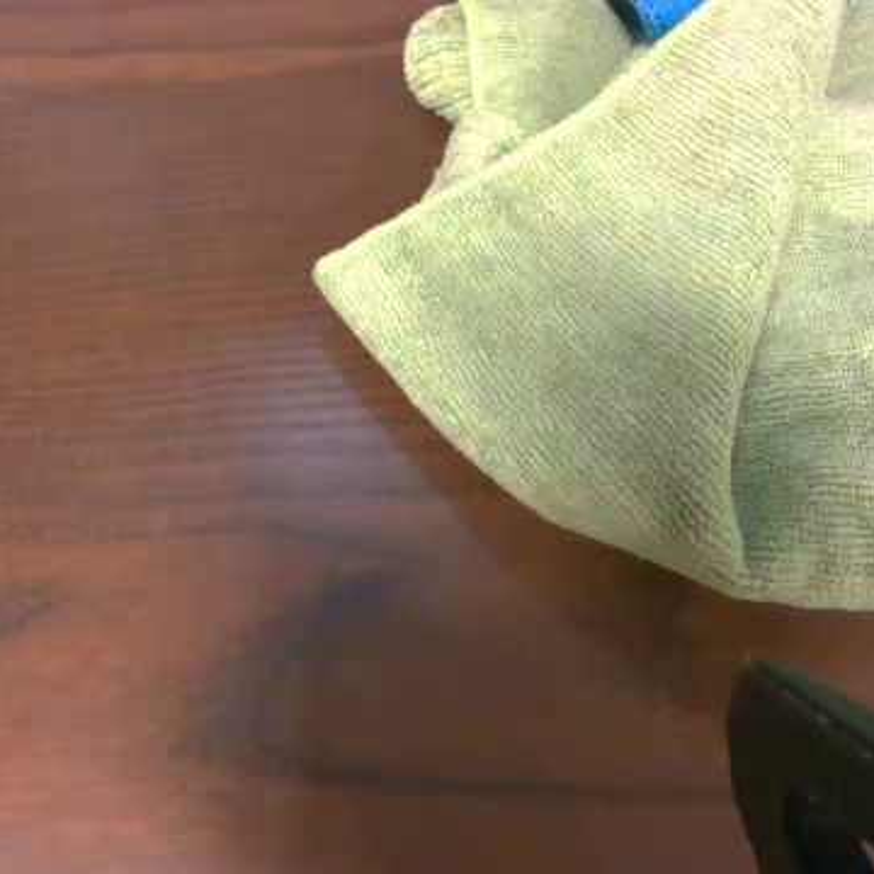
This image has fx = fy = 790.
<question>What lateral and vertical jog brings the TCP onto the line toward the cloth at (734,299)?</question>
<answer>8.7 cm right, 2.7 cm up</answer>
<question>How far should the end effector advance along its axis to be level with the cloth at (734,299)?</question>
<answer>9.7 cm</answer>
